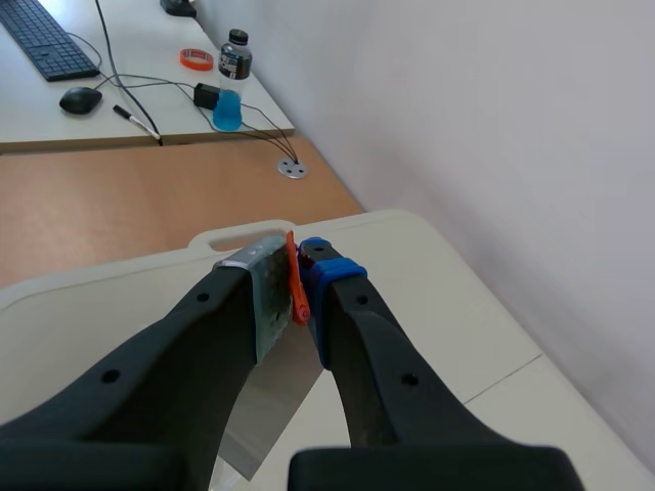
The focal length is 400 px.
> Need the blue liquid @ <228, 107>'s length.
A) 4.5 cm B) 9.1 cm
B) 9.1 cm
